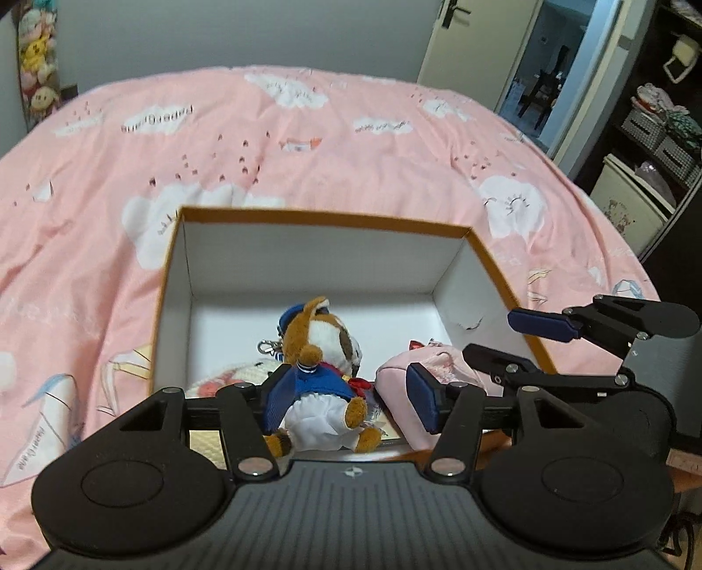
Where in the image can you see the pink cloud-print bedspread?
[306, 145]

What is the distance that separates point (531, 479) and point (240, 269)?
30.3 cm

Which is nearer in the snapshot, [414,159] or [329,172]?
[329,172]

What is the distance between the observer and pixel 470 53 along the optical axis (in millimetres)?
1742

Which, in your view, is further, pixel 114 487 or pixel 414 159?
pixel 414 159

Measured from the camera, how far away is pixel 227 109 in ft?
1.953

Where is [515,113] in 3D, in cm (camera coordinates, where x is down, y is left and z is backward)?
(-238.3, -226.5, -366.7)

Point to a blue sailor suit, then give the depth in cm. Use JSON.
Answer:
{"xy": [322, 376], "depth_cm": 21.0}

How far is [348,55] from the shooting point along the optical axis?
1.685 meters

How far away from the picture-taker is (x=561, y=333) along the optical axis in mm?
180

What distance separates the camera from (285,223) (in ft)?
0.932

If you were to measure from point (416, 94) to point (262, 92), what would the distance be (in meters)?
0.610

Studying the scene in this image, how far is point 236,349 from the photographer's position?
298 millimetres

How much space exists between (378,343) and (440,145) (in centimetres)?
56.5

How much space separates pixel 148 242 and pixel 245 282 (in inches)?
5.90

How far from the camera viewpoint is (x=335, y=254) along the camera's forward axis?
32.6 centimetres

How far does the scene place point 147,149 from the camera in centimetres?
48.8

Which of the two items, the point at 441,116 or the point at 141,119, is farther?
the point at 441,116

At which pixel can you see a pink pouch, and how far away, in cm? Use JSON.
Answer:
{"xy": [396, 385], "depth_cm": 24.8}

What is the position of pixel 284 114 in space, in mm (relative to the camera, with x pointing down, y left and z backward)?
(-383, 148, -655)
